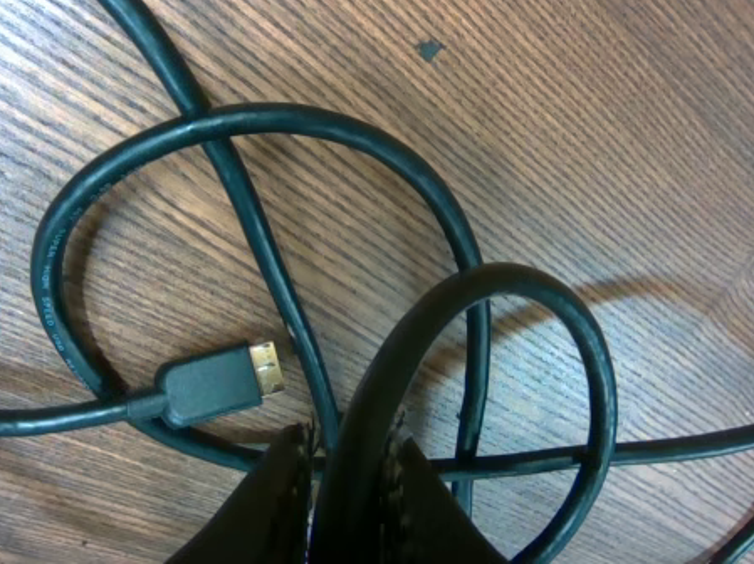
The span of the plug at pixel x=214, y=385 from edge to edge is 1.4 centimetres.
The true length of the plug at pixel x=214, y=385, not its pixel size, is 2.6 centimetres.
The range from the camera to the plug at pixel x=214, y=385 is 12.3 centimetres.
